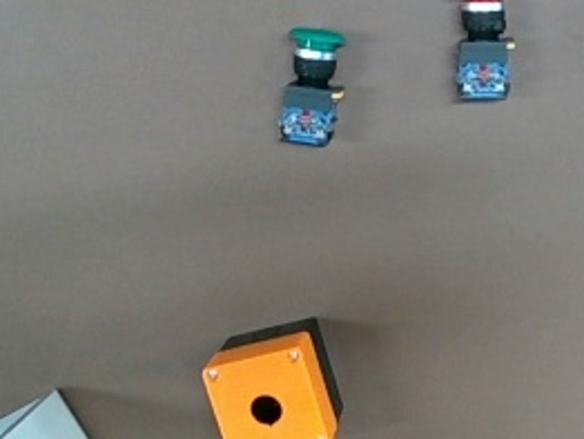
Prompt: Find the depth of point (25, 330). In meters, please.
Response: 0.708 m.

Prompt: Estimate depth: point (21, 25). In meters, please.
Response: 0.653 m.

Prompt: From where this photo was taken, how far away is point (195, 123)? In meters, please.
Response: 0.644 m.

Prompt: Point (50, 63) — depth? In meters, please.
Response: 0.656 m.

